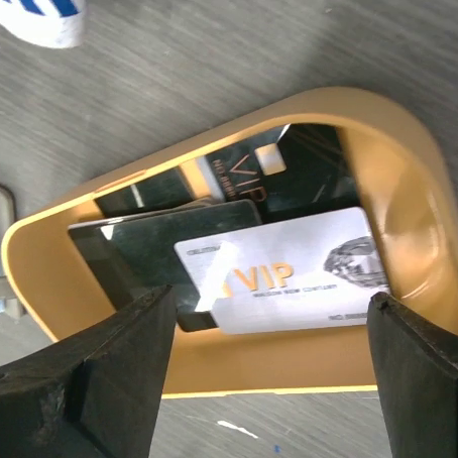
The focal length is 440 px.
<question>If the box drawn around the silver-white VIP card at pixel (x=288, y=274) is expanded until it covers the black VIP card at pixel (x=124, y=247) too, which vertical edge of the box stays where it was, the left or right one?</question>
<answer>Right</answer>
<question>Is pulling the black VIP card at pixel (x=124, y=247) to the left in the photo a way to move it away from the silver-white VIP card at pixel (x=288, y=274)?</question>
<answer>Yes</answer>
